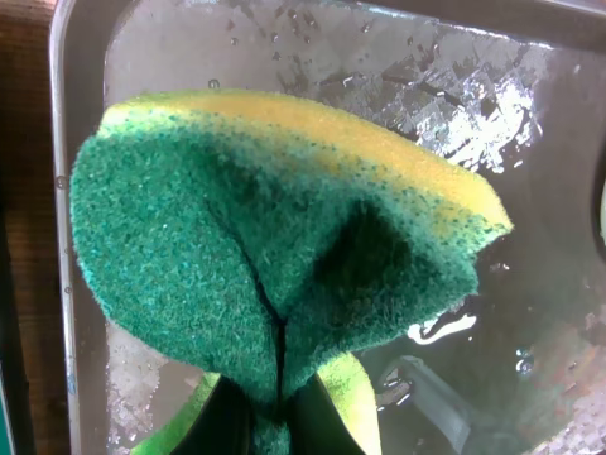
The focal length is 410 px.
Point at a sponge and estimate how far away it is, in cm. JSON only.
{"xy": [272, 240], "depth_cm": 7.0}
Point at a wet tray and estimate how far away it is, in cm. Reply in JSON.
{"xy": [499, 76], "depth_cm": 17.1}
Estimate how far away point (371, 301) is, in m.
0.068
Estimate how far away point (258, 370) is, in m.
0.073
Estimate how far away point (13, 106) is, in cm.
13.1
